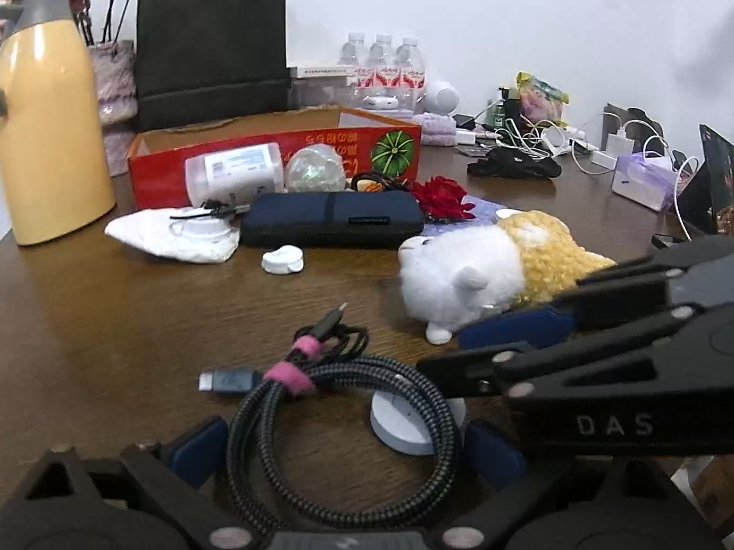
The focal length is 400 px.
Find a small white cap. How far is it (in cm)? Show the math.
Location: (287, 260)
Edge pixels: (261, 259), (303, 259)
Apparent size = 303 - 261 = 42 px
Actual size: about 2.8 cm
Depth = focal length * actual size / apparent size = 400 * 2.8 / 42 = 26.7 cm
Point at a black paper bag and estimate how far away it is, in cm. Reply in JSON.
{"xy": [210, 59], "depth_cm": 49.5}
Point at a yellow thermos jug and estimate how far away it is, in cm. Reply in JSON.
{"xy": [53, 87], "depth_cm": 25.4}
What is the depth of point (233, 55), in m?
0.50
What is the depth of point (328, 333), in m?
0.18
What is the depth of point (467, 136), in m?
0.69
